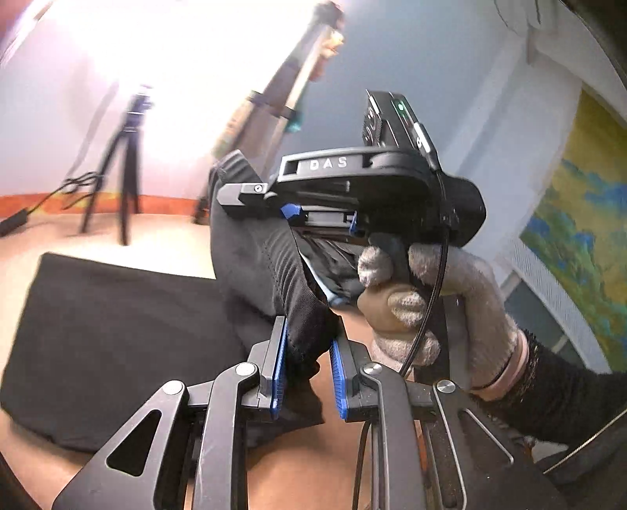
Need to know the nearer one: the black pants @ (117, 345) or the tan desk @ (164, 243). the black pants
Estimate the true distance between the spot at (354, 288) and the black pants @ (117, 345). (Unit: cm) 35.3 cm
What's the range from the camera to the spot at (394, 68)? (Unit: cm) 51.1 cm
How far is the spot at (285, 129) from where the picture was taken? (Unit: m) 0.395 m
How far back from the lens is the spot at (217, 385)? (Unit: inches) 2.6 in
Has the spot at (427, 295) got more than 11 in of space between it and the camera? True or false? false
